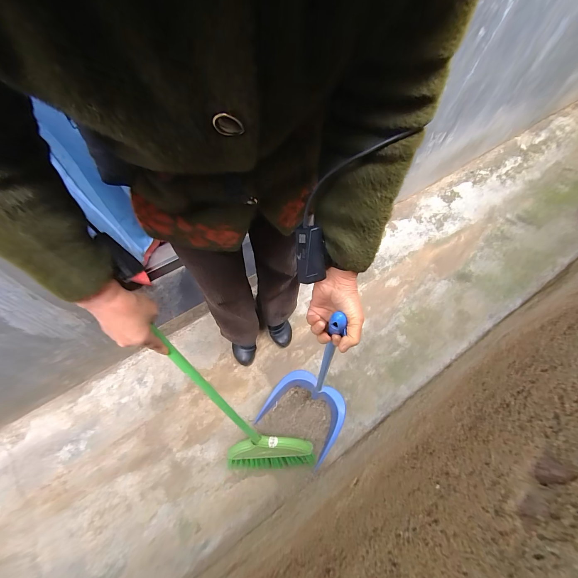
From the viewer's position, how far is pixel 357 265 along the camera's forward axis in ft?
1.185

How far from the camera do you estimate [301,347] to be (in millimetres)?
1098

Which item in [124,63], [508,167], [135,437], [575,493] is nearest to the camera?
[124,63]

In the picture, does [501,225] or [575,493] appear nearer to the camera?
[575,493]

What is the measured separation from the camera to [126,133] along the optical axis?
216mm

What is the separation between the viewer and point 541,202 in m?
1.450

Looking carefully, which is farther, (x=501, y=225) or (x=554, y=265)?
(x=501, y=225)

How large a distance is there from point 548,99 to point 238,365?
2.030 metres

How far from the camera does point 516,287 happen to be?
1.224 meters

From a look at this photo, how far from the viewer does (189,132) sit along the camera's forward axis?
0.747 ft

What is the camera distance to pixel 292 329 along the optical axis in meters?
1.130

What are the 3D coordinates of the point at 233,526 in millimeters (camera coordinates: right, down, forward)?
(-156, 670, 809)

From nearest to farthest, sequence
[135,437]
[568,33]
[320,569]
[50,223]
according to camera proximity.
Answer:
[50,223] → [320,569] → [135,437] → [568,33]

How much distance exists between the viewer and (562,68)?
1.286 metres

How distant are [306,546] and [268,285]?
1.932ft

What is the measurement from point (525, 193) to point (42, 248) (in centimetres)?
194.0

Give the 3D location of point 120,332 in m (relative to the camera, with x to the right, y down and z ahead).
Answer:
(-0.230, 0.060, 0.390)

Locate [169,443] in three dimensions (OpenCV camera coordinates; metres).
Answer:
(-0.386, 0.499, 0.925)

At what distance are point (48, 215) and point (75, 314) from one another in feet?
1.764

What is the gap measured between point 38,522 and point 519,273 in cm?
194.1

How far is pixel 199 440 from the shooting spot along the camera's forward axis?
3.072ft

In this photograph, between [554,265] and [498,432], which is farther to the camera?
[554,265]

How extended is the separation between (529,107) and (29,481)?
254.4 centimetres
